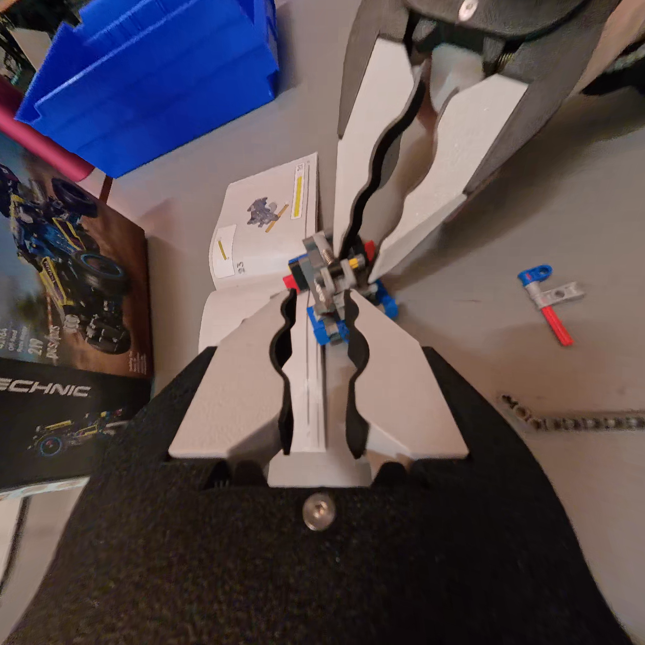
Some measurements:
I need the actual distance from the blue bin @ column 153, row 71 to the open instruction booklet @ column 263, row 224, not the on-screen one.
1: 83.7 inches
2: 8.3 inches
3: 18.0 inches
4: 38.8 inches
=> 2
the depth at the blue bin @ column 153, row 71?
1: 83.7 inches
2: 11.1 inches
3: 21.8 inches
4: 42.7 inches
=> 2
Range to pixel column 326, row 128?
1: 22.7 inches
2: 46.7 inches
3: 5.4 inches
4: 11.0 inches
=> 4
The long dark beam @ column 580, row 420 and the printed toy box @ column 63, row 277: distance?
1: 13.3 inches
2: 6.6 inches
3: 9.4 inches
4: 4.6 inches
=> 1
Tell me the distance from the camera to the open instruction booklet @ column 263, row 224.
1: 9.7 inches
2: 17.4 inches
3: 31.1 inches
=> 1
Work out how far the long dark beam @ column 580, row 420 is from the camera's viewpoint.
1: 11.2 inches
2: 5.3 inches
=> 2
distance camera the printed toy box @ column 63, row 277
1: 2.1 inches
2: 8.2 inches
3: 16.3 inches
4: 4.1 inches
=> 2
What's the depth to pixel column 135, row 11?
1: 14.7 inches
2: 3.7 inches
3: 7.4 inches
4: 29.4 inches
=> 1
